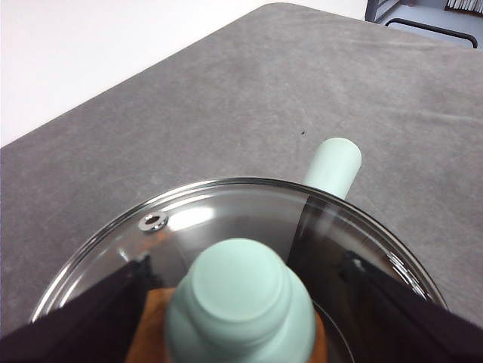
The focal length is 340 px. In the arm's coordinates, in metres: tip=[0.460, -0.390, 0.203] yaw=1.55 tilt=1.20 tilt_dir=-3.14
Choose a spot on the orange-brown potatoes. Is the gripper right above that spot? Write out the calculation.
Orange-brown potatoes: pixel (147, 328)
Going straight down, the gripper lands at: (250, 264)
Offset right in the image ≈ -0.031 m
Offset up in the image ≈ -0.025 m
Image right, in the arm's axes = (cos(yaw), sin(yaw)) = (cos(1.55), sin(1.55)) = (0.021, 1.000)
Image up, in the arm's axes = (-sin(yaw), cos(yaw)) = (-1.000, 0.021)
Move = offset right × image right + offset up × image up = -0.031 × (0.021, 1.000) + (-0.025) × (-1.000, 0.021) = (0.024, -0.032) m
Target = tip + move = (0.460, -0.390) + (0.024, -0.032) = (0.484, -0.422) m
Distance to move = √(0.024² + (-0.032)²) = 0.040 m
Lined up (within 0.02 m)? 0.040 ≥ 0.02, so no
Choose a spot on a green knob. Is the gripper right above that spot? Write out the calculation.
Green knob: pixel (238, 302)
Going straight down, the gripper lands at: (250, 264)
Offset right in the image ≈ -0.003 m
Offset up in the image ≈ -0.023 m
Image right, in the arm's axes = (cos(yaw), sin(yaw)) = (cos(1.55), sin(1.55)) = (0.021, 1.000)
Image up, in the arm's axes = (-sin(yaw), cos(yaw)) = (-1.000, 0.021)
Move = offset right × image right + offset up × image up = -0.003 × (0.021, 1.000) + (-0.023) × (-1.000, 0.021) = (0.023, -0.003) m
Target = tip + move = (0.460, -0.390) + (0.023, -0.003) = (0.483, -0.393) m
Distance to move = √(0.023² + (-0.003)²) = 0.023 m
Lined up (within 0.02 m)? 0.023 ≥ 0.02, so no
